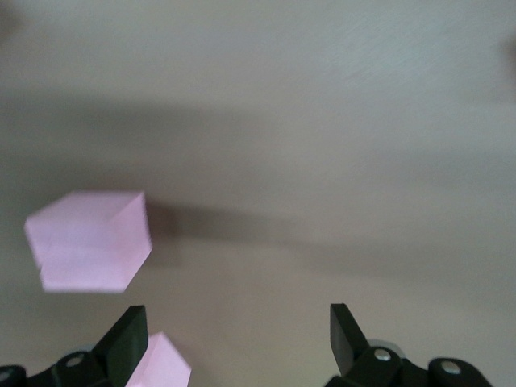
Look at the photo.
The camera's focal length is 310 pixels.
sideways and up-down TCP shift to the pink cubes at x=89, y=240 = 11 cm to the left, 2 cm up
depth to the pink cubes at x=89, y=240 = 22 cm
